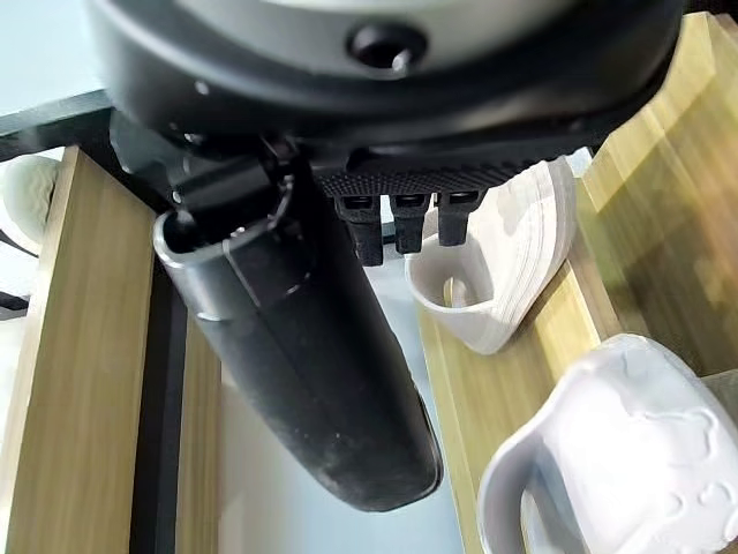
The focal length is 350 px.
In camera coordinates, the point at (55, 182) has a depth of 312 millimetres.
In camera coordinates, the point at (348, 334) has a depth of 69 millimetres.
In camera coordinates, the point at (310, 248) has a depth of 62 millimetres.
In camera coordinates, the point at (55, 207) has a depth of 301 millimetres.
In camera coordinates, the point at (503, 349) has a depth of 311 millimetres.
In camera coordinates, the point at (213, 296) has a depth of 61 millimetres.
